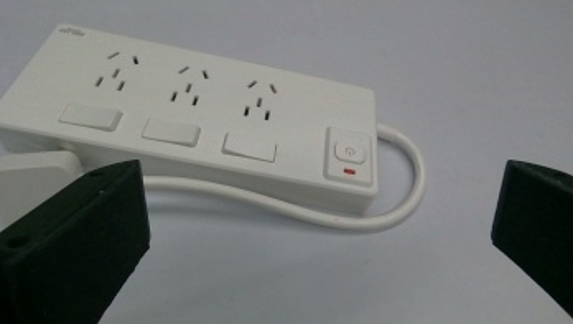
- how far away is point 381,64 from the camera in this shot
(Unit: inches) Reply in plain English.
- The distance from the camera to point 381,64 is 11.9 in.
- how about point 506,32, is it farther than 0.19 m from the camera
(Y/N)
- Y.
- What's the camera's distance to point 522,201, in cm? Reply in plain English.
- The camera is separated from point 522,201 by 8.2 cm.
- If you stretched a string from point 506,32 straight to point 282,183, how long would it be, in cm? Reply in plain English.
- The actual distance between point 506,32 and point 282,183 is close to 32.3 cm.
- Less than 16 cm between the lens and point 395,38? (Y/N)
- N.
